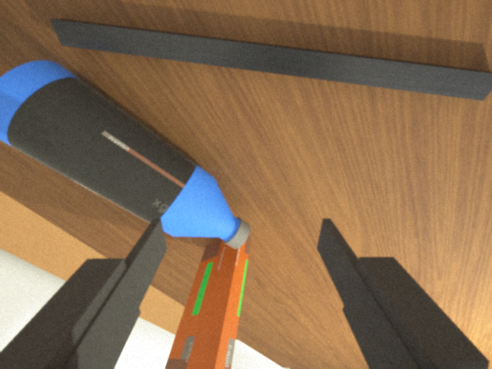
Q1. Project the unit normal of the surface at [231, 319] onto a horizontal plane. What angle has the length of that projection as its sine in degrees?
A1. 90 degrees

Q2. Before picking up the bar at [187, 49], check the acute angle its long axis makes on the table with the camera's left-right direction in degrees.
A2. 5 degrees

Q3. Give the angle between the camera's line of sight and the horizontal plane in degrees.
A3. 49 degrees

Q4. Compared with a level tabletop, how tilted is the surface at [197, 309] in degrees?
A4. 90 degrees

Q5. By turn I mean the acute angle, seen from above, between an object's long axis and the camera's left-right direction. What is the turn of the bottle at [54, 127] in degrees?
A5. 41 degrees

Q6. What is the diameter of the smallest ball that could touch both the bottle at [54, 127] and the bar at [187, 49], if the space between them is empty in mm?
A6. 12 mm

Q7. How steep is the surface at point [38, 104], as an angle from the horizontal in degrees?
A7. 51 degrees

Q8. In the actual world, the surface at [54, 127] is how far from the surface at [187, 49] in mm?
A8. 97 mm

